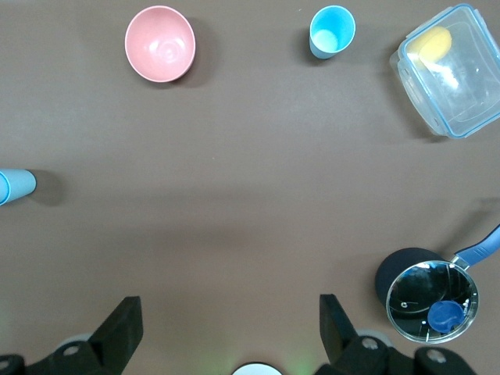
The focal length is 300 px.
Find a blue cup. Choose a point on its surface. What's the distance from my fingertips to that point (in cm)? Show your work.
Where the fingertips would meet: pixel (231, 298), depth ≈ 16.4 cm
Blue cup: pixel (18, 183), depth ≈ 61.4 cm
Ahead = object depth - fingertip depth = 61.4 - 16.4 = 45.0 cm
Right of the fingertips ≈ -46.8 cm
Down from the fingertips ≈ -7.1 cm
Straight-line distance = √(ahead² + right² + down²) = √(45.0² + (-46.8)² + (-7.1)²) = 65.3 cm
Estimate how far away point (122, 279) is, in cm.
69.9
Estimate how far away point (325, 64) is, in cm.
59.6
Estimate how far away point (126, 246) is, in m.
0.685
